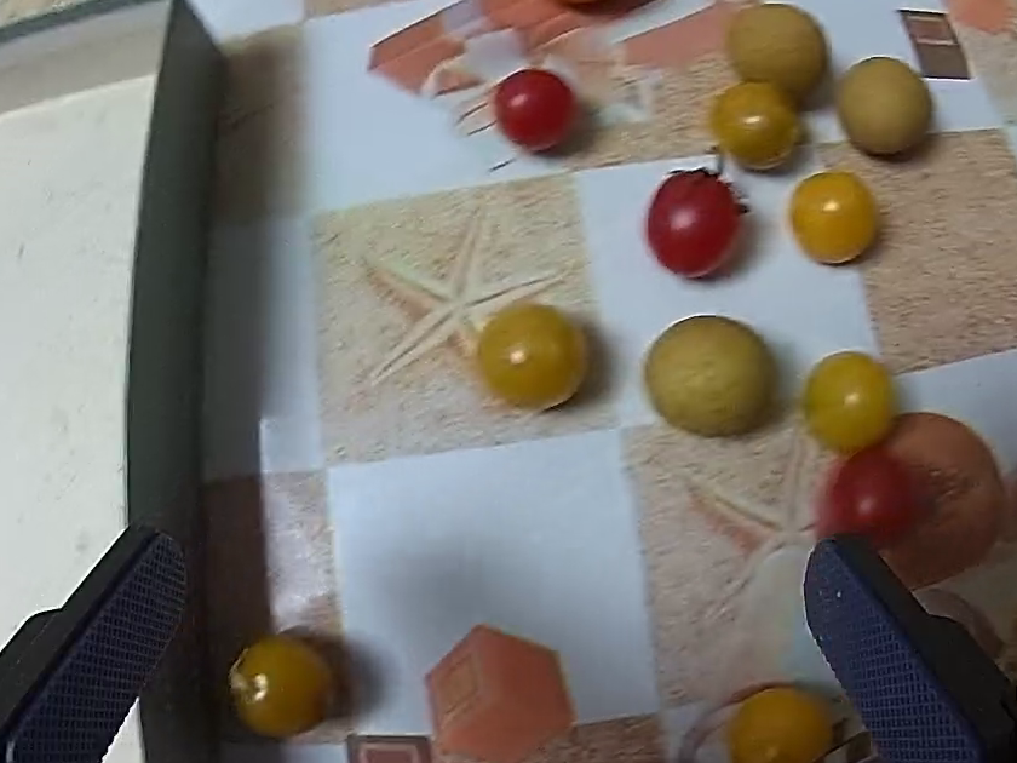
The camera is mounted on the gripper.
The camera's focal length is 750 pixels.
How wide should I open the fingers to get around the yellow cherry tomato at (x=533, y=357)? A rough figure will do. Don't use digits.
Twenty-three millimetres.
Tell me the distance between the camera and the dull yellow round fruit at (x=708, y=368). A rough figure will do. Don't use digits.
One hundred forty-two millimetres.
How far back from the lens is the yellow cherry tomato at (x=533, y=357)? A rough figure will do. Don't use digits.
One hundred fifty millimetres.
